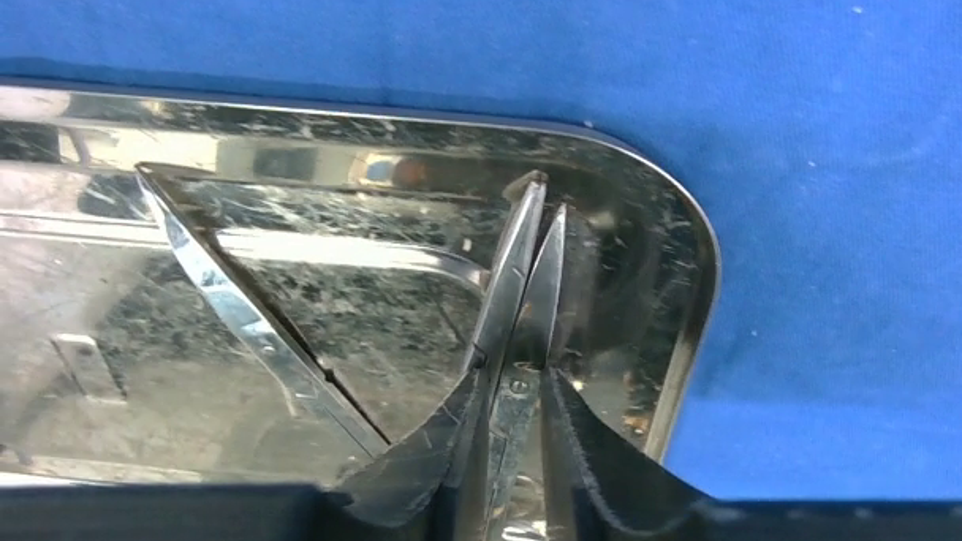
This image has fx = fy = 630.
### Give the straight-line distance between the blue cloth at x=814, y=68 and the tool tip. (Unit: millimetres)
~90mm

